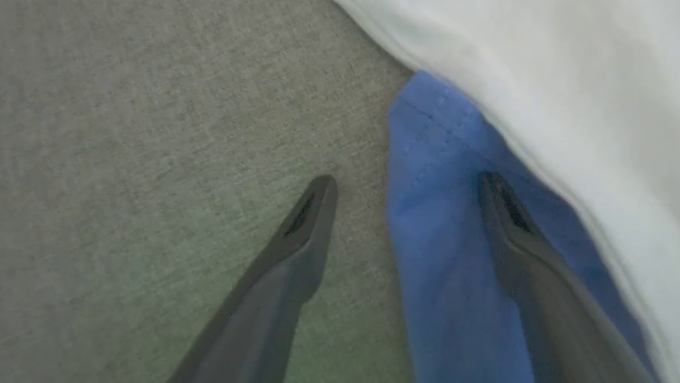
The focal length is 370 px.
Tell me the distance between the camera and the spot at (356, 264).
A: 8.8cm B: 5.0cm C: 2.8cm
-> A
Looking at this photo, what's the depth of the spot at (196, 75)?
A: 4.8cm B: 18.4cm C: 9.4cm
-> C
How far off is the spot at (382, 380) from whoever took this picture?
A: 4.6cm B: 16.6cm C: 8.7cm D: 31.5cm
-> C
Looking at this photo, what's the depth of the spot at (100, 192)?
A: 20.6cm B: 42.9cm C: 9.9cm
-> C
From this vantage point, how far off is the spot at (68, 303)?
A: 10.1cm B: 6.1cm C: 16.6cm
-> A
